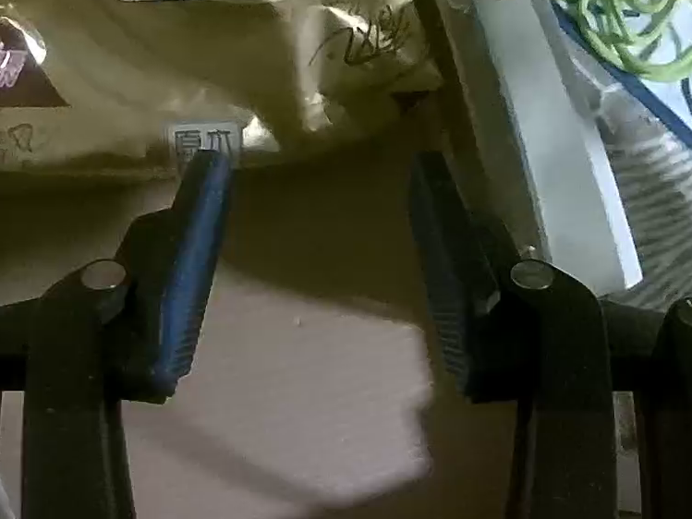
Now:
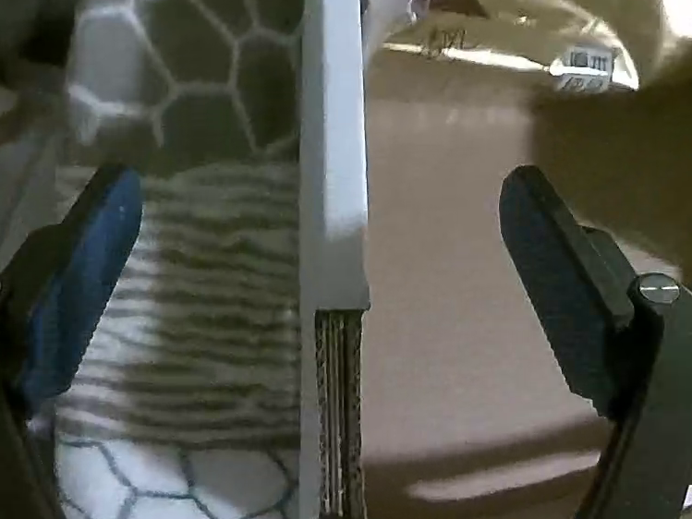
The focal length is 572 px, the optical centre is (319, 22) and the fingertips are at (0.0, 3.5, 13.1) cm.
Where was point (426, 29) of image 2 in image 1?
out of view
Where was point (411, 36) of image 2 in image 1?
out of view
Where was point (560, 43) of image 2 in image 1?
[164, 123]
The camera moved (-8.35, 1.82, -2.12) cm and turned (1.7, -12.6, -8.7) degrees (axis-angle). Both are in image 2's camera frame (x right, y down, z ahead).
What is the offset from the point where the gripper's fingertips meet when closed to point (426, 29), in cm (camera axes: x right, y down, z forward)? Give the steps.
In image 1: out of view, so can't triangulate
Estimated depth ≈ 15.3 cm
Right of the camera = (x − centre x) × depth ÷ focal length = (426 − 319) × 15.3 ÷ 572 = 2.9 cm
Down from the camera = (y − centre y) × depth ÷ focal length = (29 − 22) × 15.3 ÷ 572 = 0.2 cm
From the fingertips = (right, down, depth) − fingertips = (2.9, 0.2, 15.3) − (0.0, 3.5, 13.1) = (2.9, -3.3, 2.2) cm
Would closing now pinch that exact spot? no
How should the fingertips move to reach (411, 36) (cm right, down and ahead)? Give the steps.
In image 1: out of view, so can't triangulate
Estimated depth ≈ 15.1 cm
Right of the camera = (x − centre x) × depth ÷ focal length = (411 − 319) × 15.1 ÷ 572 = 2.4 cm
Down from the camera = (y − centre y) × depth ÷ focal length = (36 − 22) × 15.1 ÷ 572 = 0.4 cm
From the fingertips = (right, down, depth) − fingertips = (2.4, 0.4, 15.1) − (0.0, 3.5, 13.1) = (2.4, -3.1, 2.0) cm
Would closing now pinch that exact spot? no
